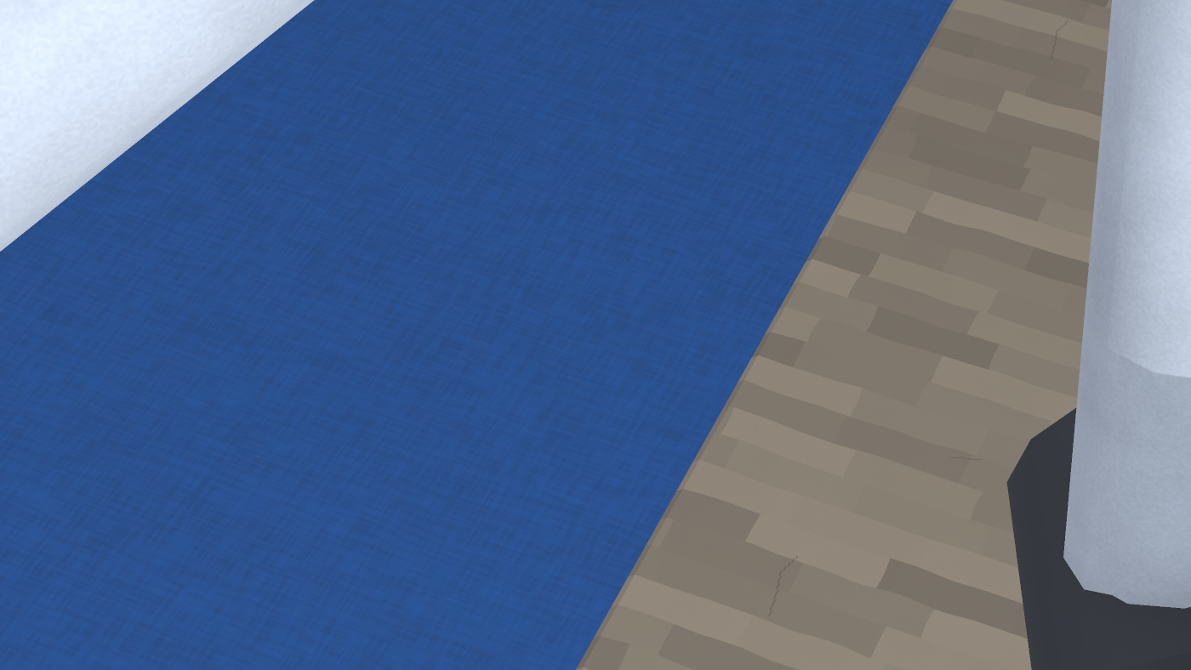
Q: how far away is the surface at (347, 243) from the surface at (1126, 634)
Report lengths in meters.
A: 1.66 m
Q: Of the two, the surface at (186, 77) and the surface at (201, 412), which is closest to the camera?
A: The surface at (186, 77)
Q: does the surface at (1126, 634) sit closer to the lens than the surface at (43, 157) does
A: No
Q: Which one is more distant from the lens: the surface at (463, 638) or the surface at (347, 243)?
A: The surface at (347, 243)
